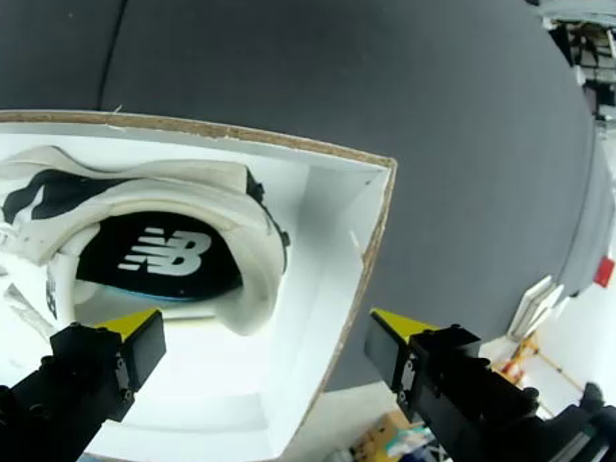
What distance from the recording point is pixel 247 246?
12.6 cm

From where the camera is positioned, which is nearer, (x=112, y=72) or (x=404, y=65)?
(x=112, y=72)

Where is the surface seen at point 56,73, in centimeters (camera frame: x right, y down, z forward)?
(-18.6, -11.7, 12.6)

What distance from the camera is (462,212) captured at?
1.069 feet

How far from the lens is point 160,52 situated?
155 millimetres

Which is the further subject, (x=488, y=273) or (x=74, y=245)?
(x=488, y=273)

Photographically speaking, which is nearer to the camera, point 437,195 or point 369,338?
point 369,338

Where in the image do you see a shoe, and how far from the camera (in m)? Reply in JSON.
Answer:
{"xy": [160, 242], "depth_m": 0.161}

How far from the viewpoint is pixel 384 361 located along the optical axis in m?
0.10

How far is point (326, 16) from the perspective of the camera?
18.8 cm

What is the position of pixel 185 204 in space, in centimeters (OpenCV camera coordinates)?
(-5.4, -1.1, 11.9)

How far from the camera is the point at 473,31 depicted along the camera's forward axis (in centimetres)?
24.6

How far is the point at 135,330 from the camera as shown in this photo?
0.256 ft

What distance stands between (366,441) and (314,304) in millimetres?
2743

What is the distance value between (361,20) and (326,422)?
7.605 feet

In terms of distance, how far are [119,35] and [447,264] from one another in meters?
0.43

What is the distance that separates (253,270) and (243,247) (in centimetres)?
1.1

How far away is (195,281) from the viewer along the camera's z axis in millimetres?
158
